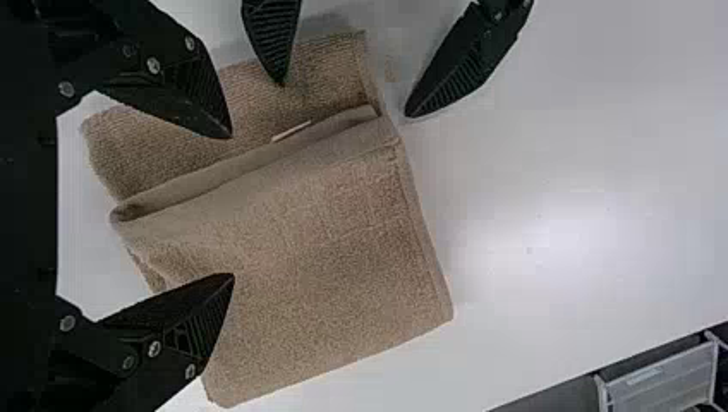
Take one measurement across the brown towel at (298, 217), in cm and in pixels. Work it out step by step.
Actual size ≈ 19.0 cm
Endpoints: (140, 269), (411, 181)
Size in the image = √((411 − 140)² + (269 − 181)²) = 285 px
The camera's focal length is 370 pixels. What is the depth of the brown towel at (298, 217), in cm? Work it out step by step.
Distance = focal length × actual size / size in the image = 370 × 19.0 / 285 = 24.7 cm
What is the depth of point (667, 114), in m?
0.307
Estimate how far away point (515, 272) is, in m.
0.334
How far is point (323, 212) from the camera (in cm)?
24.5
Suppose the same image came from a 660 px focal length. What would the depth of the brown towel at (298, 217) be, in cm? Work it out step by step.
Distance = focal length × actual size / size in the image = 660 × 19.0 / 285 = 44.0 cm
